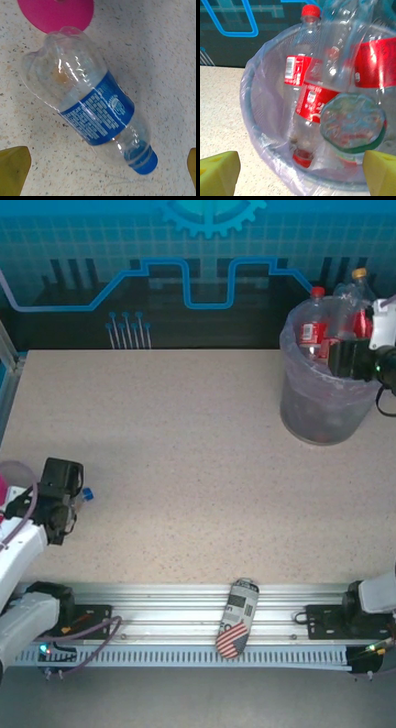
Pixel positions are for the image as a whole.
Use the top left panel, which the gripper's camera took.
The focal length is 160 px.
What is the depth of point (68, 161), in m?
0.164
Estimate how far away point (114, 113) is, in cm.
12.2
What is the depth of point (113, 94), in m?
0.124
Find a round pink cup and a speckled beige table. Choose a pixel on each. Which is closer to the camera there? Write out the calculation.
Round pink cup: pixel (57, 14), depth ≈ 15.7 cm
Speckled beige table: pixel (188, 61), depth ≈ 23.3 cm
Depths: 15.7 < 23.3
Closer: round pink cup
